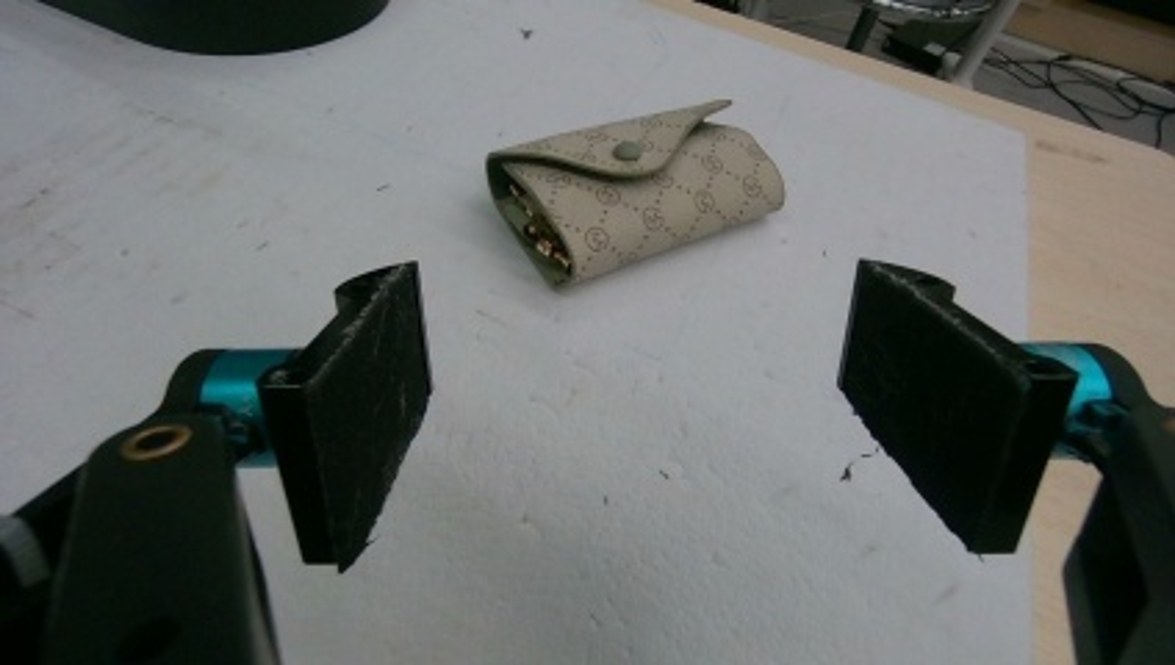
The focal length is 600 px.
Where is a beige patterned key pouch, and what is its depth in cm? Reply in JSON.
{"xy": [619, 189], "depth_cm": 21.4}
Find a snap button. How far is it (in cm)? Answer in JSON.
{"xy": [624, 151], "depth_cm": 21.6}
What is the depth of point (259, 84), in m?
0.277
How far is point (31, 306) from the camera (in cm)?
19.0
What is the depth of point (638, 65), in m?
0.324
